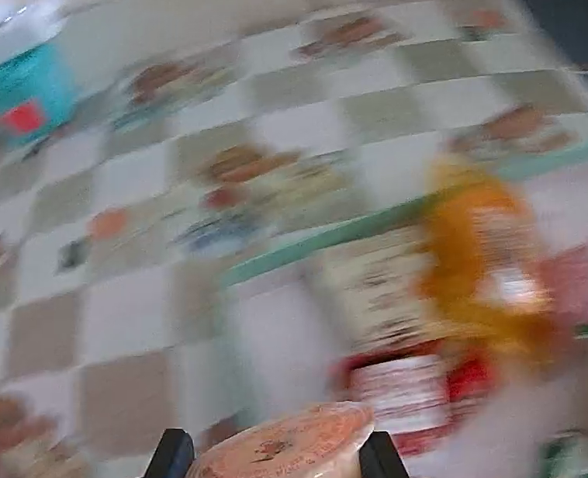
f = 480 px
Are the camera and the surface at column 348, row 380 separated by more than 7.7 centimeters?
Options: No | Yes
Yes

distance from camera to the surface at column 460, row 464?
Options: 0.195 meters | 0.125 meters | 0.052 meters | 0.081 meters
0.195 meters

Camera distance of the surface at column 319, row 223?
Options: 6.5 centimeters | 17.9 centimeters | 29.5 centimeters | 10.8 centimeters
29.5 centimeters

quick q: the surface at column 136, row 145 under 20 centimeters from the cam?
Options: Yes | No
No

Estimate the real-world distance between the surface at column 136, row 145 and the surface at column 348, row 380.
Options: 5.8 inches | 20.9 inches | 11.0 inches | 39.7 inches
11.0 inches

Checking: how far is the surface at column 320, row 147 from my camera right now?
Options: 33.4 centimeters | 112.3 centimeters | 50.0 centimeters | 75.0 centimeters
33.4 centimeters

